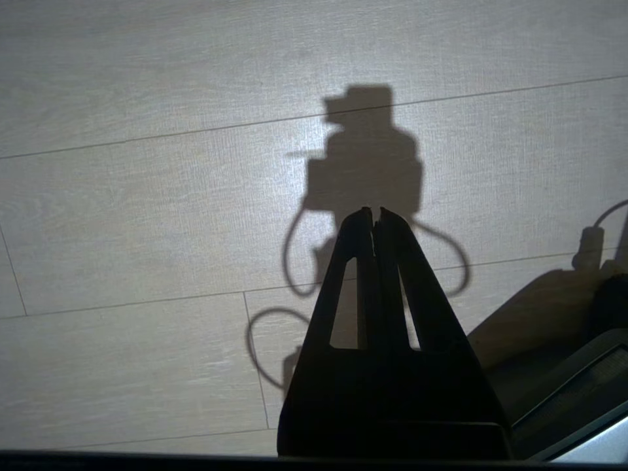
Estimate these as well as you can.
- How far is the surface at (274, 144) away from the surface at (613, 90)?
1) 71.0 cm 2) 39.4 cm
- 2) 39.4 cm
- Quick one: depth of the surface at (274, 144)?
1) 50.8 cm 2) 35.0 cm
- 1) 50.8 cm
- Guess how far the surface at (396, 142) is from the lens.
1) 83.1 cm 2) 29.8 cm 3) 49.7 cm 4) 17.8 cm
- 3) 49.7 cm
- What's the camera's distance to the surface at (541, 55)?
1) 134.7 cm 2) 46.7 cm 3) 94.6 cm 4) 66.4 cm
- 2) 46.7 cm
